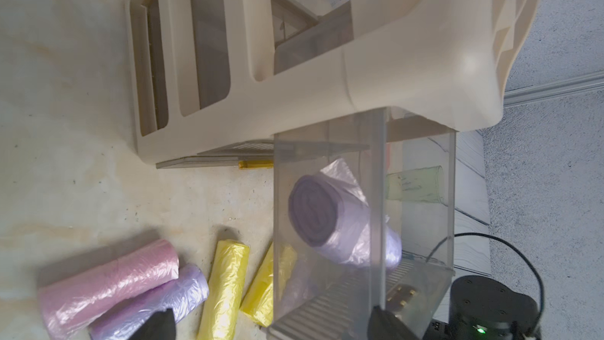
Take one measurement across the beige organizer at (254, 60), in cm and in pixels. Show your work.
Actual size ≈ 32.3 cm
Edges: (130, 48), (519, 48)
Apparent size = 519 - 130 = 389 px
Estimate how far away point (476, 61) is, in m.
0.076
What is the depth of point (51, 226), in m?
0.196
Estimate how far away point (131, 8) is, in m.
0.233
